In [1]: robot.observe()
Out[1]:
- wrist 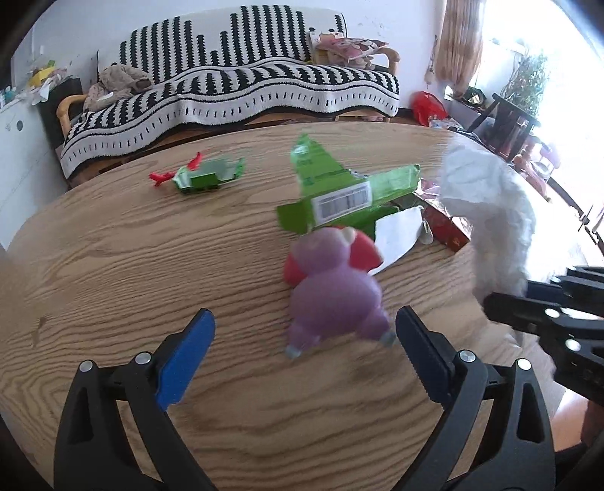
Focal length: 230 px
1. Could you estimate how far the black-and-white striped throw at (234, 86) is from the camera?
~71.0cm
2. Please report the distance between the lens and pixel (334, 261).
~12.7cm
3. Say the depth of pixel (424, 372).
~7.4cm
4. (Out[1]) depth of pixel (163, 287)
~15.6cm
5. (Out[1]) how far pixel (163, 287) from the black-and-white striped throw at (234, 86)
~86.0cm
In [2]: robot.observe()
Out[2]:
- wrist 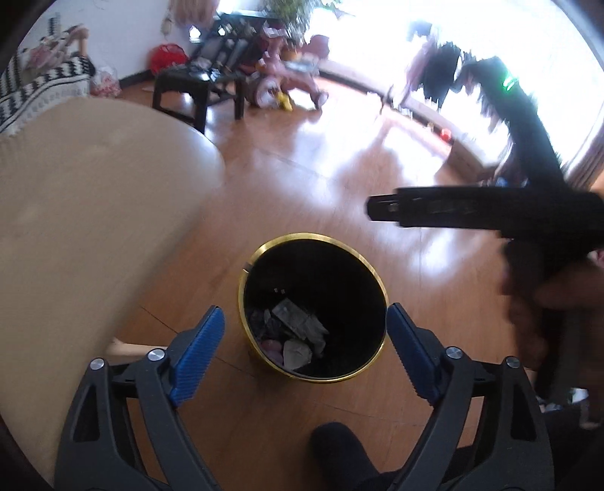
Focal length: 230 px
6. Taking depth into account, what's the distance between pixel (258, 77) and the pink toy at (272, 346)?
~142.1cm
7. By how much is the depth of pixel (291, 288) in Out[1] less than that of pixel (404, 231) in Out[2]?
78.4cm
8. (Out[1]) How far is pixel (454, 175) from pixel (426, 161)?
~25.2cm
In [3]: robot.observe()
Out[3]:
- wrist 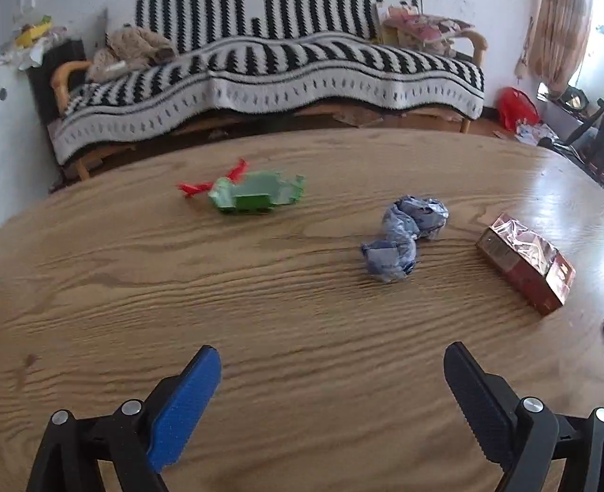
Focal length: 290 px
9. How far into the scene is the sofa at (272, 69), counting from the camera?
~77.5cm
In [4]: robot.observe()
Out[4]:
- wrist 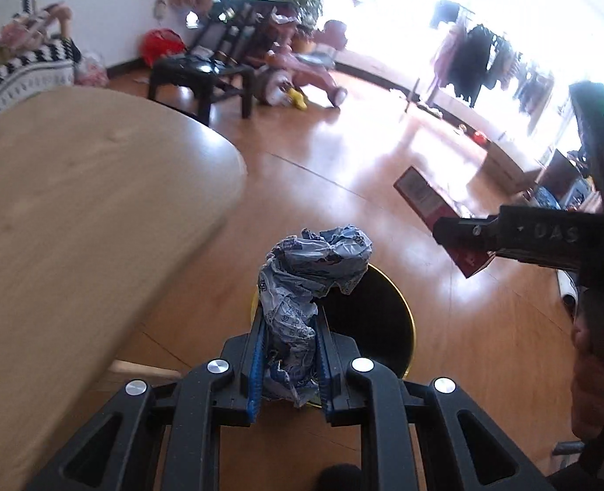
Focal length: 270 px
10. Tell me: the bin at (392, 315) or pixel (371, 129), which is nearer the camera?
The bin at (392, 315)
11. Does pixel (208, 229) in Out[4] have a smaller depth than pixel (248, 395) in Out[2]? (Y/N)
Y
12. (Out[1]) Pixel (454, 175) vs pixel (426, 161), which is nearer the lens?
Pixel (454, 175)
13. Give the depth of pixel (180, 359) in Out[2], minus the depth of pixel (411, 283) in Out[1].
-10.1cm
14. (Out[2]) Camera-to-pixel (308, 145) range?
~113.3cm
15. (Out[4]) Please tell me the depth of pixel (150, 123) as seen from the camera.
~21.1cm
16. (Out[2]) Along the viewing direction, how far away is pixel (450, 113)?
~218.4cm
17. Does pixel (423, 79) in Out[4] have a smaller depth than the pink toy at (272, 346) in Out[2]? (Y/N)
N
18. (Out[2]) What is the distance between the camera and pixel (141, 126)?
~18.0cm
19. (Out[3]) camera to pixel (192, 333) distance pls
~17.4cm
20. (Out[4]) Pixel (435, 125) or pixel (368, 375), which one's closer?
Pixel (368, 375)
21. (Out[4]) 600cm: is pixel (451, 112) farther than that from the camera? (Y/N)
N
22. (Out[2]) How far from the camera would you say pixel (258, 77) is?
~112.7cm
